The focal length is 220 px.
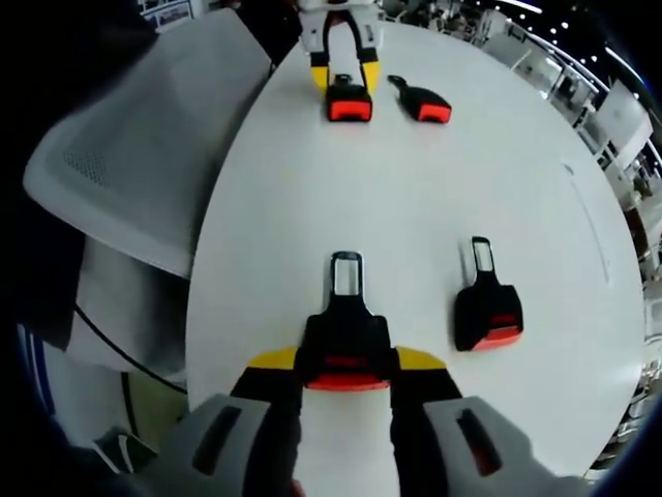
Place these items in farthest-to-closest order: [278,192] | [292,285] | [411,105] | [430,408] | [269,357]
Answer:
1. [411,105]
2. [278,192]
3. [292,285]
4. [269,357]
5. [430,408]

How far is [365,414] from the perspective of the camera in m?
0.115

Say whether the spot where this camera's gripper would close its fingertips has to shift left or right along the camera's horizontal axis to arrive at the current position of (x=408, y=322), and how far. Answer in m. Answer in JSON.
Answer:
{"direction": "right", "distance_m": 0.044}

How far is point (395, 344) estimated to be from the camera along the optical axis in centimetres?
13.4

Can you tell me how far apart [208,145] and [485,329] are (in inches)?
12.90

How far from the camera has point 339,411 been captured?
11.6 cm

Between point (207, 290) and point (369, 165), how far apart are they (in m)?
0.177

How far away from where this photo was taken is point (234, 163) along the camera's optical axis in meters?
0.195

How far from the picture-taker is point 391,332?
13.7 cm

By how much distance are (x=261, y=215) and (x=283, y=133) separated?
111 millimetres

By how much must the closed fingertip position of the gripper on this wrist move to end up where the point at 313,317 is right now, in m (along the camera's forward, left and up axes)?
(0.008, 0.019, 0.022)

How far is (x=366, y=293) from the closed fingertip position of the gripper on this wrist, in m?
0.043

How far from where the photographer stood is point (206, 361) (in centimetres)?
12.5

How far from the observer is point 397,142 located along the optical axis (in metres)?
0.207

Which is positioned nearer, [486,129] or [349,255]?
[349,255]

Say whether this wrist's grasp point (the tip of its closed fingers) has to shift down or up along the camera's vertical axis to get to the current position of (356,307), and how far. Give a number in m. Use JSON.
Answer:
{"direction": "up", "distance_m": 0.028}

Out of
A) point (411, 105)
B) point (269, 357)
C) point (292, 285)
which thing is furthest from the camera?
point (411, 105)

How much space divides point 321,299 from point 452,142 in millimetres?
233

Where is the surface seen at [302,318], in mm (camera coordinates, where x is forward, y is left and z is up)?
(140, 24, -43)

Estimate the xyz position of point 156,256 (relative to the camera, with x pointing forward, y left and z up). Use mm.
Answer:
(131, 145, -2)

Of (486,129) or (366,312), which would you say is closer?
(366,312)

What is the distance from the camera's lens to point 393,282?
0.150 meters

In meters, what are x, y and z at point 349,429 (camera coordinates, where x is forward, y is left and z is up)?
(0.111, -0.007, -0.117)

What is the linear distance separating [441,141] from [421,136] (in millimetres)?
25

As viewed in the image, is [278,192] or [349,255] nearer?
[349,255]

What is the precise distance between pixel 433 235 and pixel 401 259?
36 mm

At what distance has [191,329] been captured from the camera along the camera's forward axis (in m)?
0.133
